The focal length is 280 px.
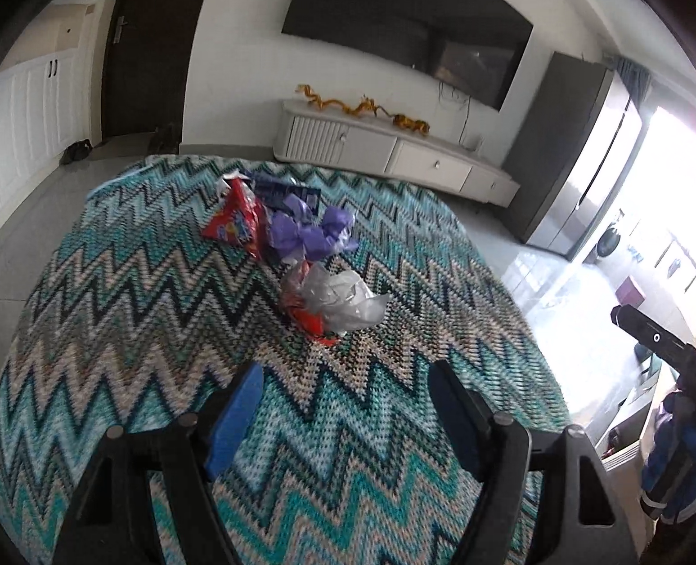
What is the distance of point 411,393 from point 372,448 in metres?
0.06

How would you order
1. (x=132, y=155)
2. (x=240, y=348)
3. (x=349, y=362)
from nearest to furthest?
(x=240, y=348), (x=349, y=362), (x=132, y=155)

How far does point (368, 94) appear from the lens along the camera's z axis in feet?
4.55

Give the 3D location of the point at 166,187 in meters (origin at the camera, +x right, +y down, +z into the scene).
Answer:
(-0.251, -0.134, 0.307)

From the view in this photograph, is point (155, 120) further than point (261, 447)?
Yes

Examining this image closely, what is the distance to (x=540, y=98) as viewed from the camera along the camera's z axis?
4.838 feet

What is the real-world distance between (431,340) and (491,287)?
0.546ft

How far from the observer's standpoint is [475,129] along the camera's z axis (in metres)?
1.70

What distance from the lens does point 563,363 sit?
3.403ft

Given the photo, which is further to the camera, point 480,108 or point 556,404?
point 480,108

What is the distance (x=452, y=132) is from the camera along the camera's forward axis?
5.569ft

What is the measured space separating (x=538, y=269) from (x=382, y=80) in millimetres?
1658

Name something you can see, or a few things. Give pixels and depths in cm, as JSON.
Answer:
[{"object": "silver wrapper", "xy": [341, 302], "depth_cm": 20.0}]

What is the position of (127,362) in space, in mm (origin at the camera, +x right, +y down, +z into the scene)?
(-162, 57, 149)

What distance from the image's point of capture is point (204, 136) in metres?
1.33

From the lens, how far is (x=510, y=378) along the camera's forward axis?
0.809 feet

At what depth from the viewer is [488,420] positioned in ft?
0.23

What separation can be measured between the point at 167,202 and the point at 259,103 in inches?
54.42
